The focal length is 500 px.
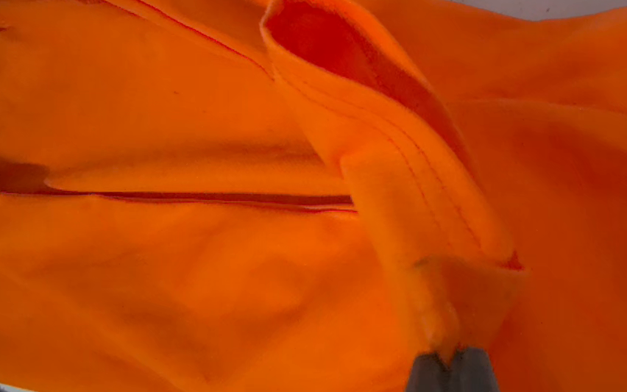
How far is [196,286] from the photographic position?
1.021ft

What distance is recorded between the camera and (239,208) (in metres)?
0.291

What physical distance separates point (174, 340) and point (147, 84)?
134 mm

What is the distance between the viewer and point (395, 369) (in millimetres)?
249

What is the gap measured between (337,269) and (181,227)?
3.89 inches

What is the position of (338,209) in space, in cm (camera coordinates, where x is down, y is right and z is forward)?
(0.5, 1.5, 26.0)

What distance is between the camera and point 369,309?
251 mm

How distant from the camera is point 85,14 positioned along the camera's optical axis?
0.328m

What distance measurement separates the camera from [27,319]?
1.269 ft

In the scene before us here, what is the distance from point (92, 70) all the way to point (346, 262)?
19.4cm

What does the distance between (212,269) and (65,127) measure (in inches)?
5.26

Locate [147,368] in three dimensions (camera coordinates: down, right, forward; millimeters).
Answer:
(88, -87, 342)

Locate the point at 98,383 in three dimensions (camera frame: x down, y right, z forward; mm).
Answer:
(99, -119, 365)

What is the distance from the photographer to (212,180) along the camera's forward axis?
29.5cm

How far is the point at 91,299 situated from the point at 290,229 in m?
0.138

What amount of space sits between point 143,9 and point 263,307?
16.6 cm

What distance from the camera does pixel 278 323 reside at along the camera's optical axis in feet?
0.921

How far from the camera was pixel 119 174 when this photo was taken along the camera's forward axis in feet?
1.081
